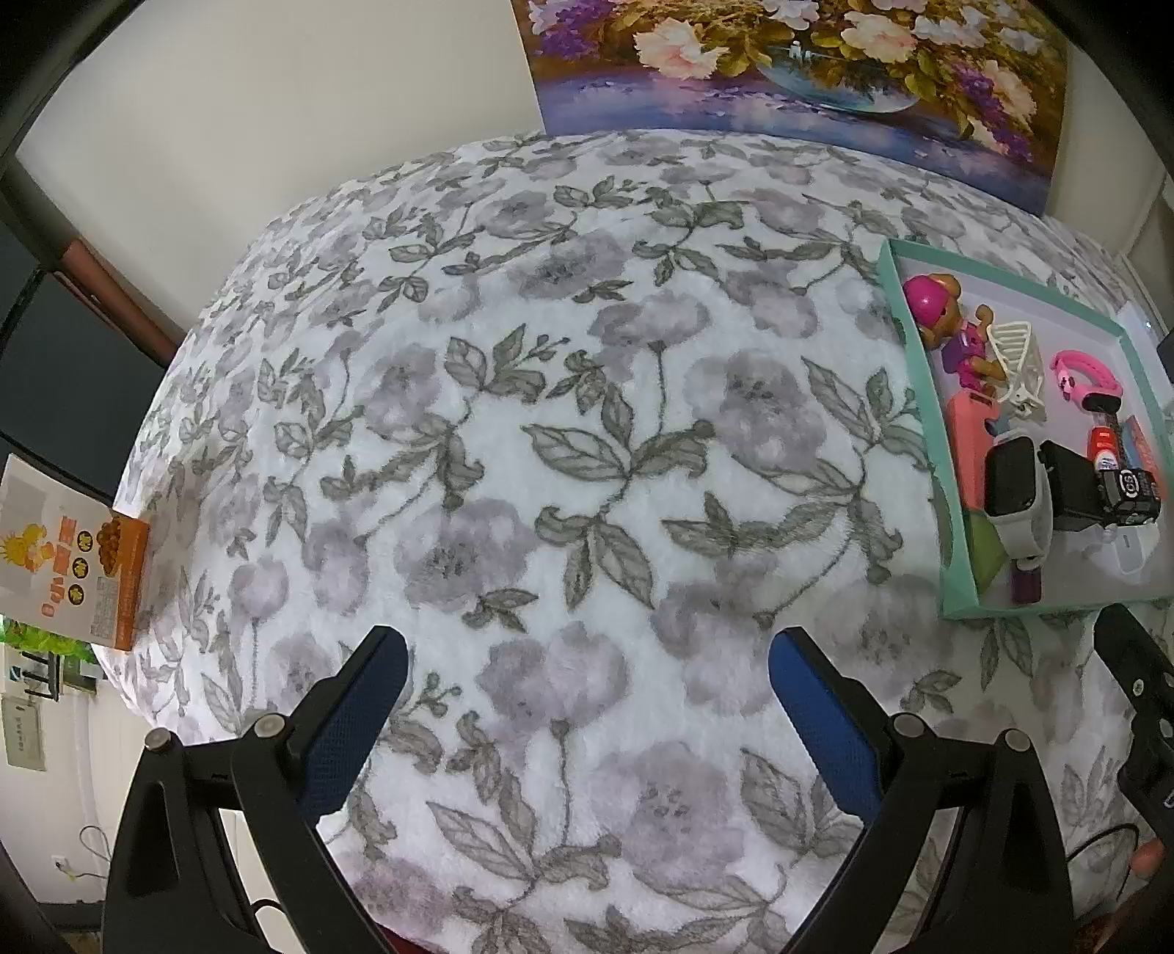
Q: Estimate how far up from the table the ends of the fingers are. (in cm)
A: 6.5 cm
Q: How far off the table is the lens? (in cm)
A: 19.7 cm
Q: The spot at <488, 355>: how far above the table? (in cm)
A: 0.0 cm
